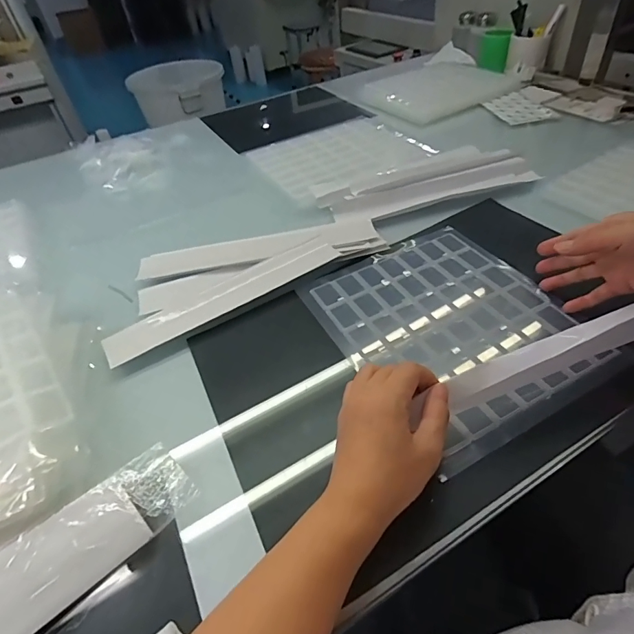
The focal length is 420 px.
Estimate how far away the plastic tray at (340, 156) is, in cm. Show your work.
Opposite edges: (247, 157), (432, 151)
Physical size ≈ 34.2 cm
Apparent size = √((432 − 247)² + (157 − 151)²) = 185 px
Depth = focal length × physical size / apparent size = 420 × 34.2 / 185 = 77.6 cm
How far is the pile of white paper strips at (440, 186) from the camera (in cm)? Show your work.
Opposite edges: (321, 206), (521, 157)
Physical size ≈ 32.4 cm
Apparent size = √((521 − 321)² + (206 − 157)²) = 206 px
Depth = focal length × physical size / apparent size = 420 × 32.4 / 206 = 66.1 cm
